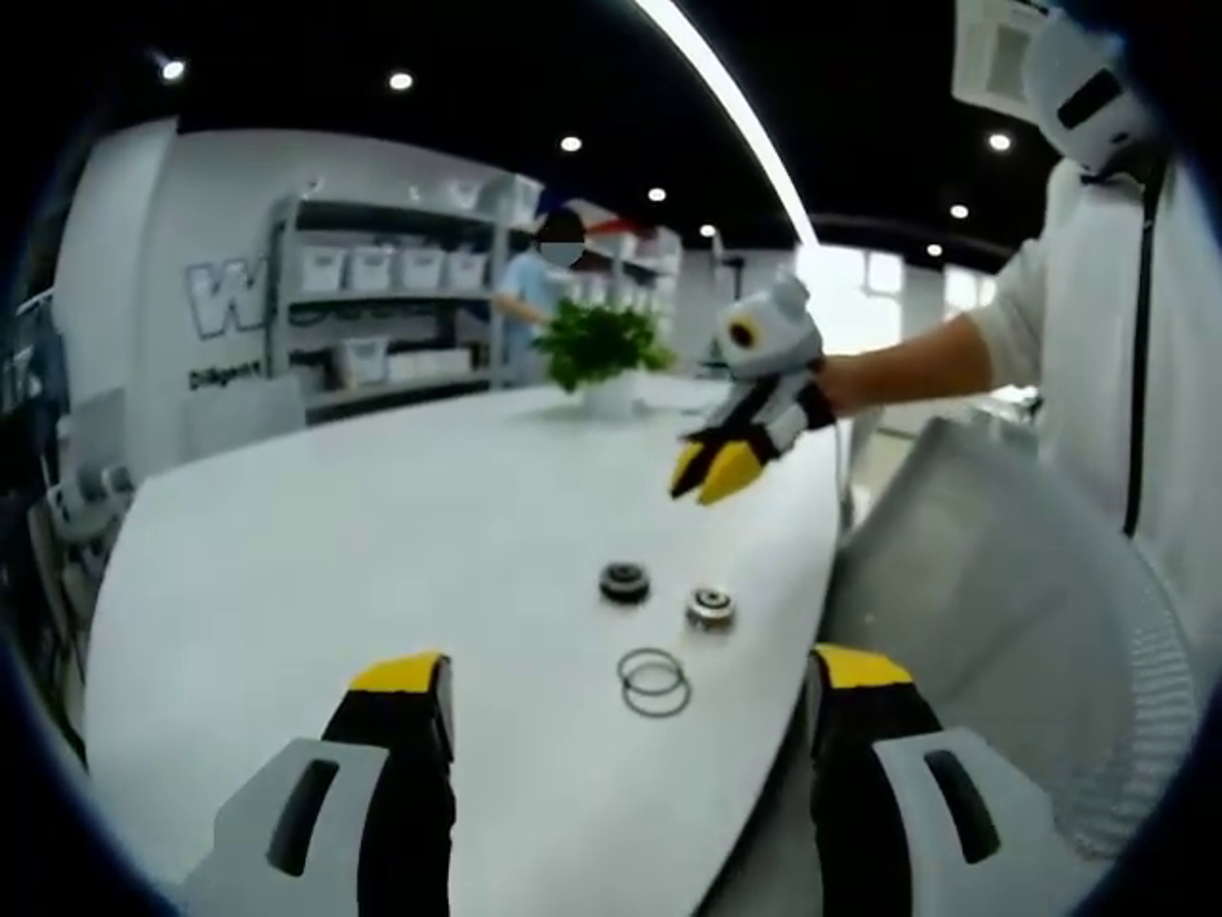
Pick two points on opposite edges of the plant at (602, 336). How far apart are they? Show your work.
Physical span ≈ 28.8 cm
Edges: (542, 351), (653, 324)
Span in the image = √((653 − 542)² + (351 − 324)²) = 114 px
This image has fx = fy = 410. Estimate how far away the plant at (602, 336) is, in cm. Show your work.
Depth = focal length × physical span ÷ span in the image = 410 × 28.8 ÷ 114 = 103.6 cm
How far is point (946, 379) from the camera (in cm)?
27.7
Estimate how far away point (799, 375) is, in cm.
28.5
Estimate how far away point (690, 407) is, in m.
1.218
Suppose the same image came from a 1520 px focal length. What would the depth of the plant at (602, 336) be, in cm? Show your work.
Depth = focal length × physical span ÷ span in the image = 1520 × 28.8 ÷ 114 = 384.0 cm
